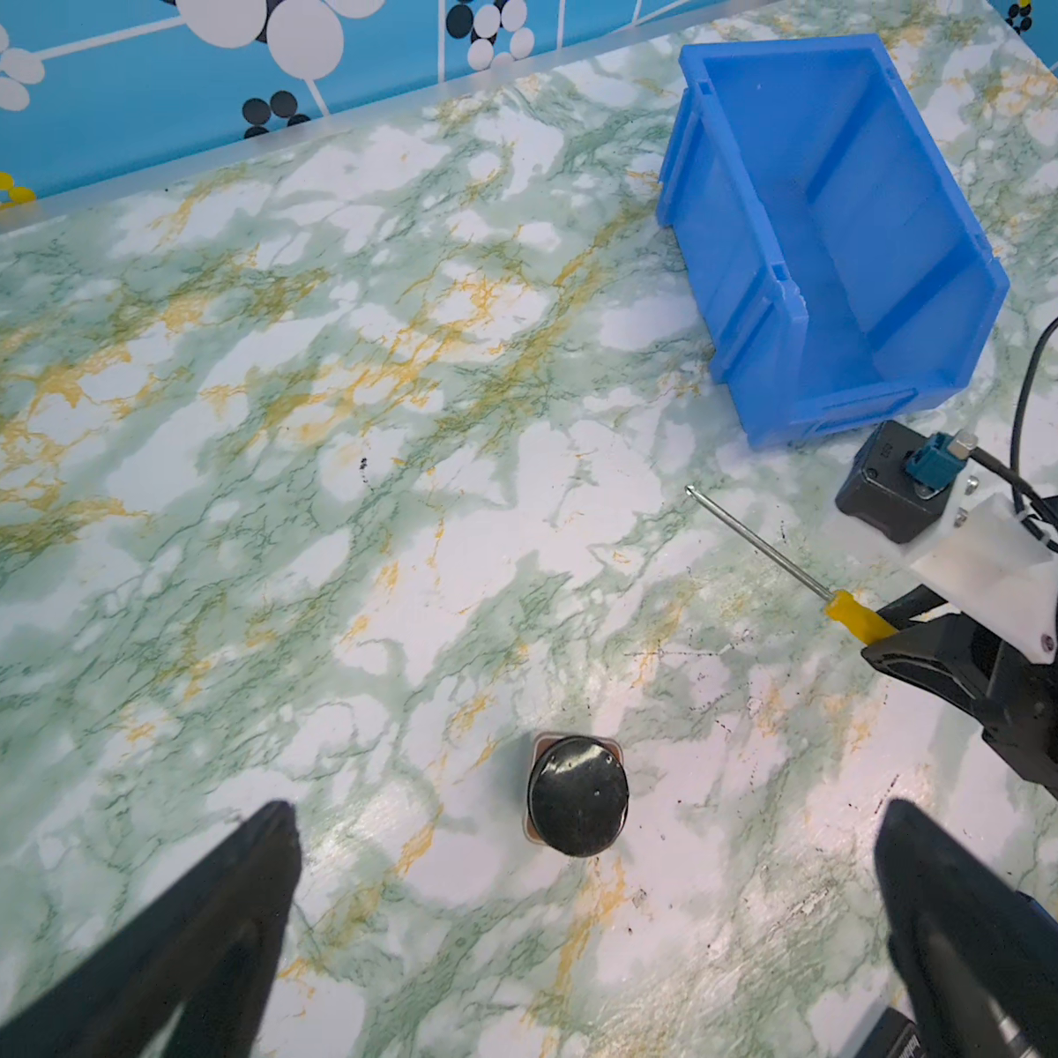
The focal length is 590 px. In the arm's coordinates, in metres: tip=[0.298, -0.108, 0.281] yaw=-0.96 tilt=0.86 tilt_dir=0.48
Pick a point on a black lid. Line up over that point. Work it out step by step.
Black lid: at (579, 787)
Going straight down, the gripper lands at: (502, 776)
Error right in the image ~ 0.028 m
Error up in the image ~ -0.001 m
Image right, in the arm's axes = (cos(yaw), sin(yaw)) = (cos(-0.96), sin(-0.96)) = (0.574, -0.819)
Image up, in the arm's axes = (-sin(yaw), cos(yaw)) = (0.819, 0.574)
Move = error right * image right + error up * image up = 0.028 * (0.574, -0.819) + (-0.001) * (0.819, 0.574) = (0.015, -0.024) m
Goal = tip + move = (0.298, -0.108) + (0.015, -0.024) = (0.313, -0.132) m
Length of the move = sqrt(0.015**2 + (-0.024)**2) = 0.028 m
Lined up before the move (within 0.02 m)? 0.028 >= 0.02, so no
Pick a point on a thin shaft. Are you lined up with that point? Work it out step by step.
Thin shaft: at (691, 490)
Going straight down, the gripper lands at: (502, 776)
Error right in the image ~ 0.126 m
Error up in the image ~ 0.172 m
Image right, in the arm's axes = (cos(yaw), sin(yaw)) = (cos(-0.96), sin(-0.96)) = (0.574, -0.819)
Image up, in the arm's axes = (-sin(yaw), cos(yaw)) = (0.819, 0.574)
Move = error right * image right + error up * image up = 0.126 * (0.574, -0.819) + 0.172 * (0.819, 0.574) = (0.213, -0.004) m
Goal = tip + move = (0.298, -0.108) + (0.213, -0.004) = (0.511, -0.112) m
Length of the move = sqrt(0.213**2 + (-0.004)**2) = 0.213 m
Lined up (within 0.02 m)? 0.213 >= 0.02, so no
